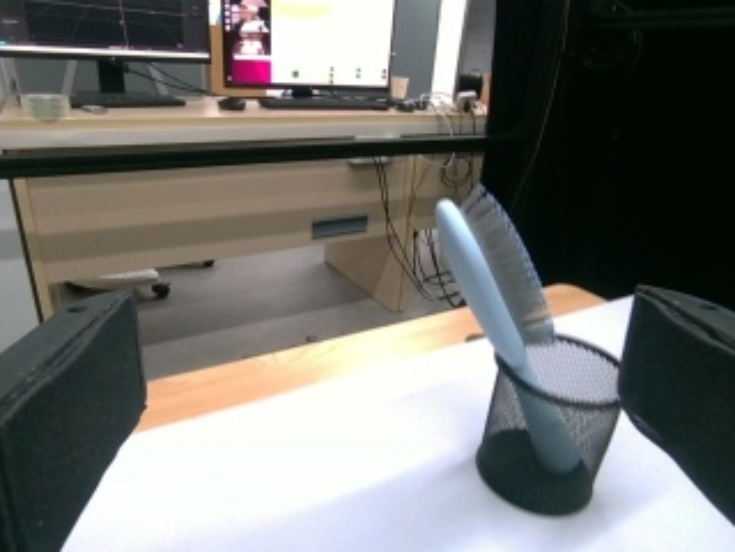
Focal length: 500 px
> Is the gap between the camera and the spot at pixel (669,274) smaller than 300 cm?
yes
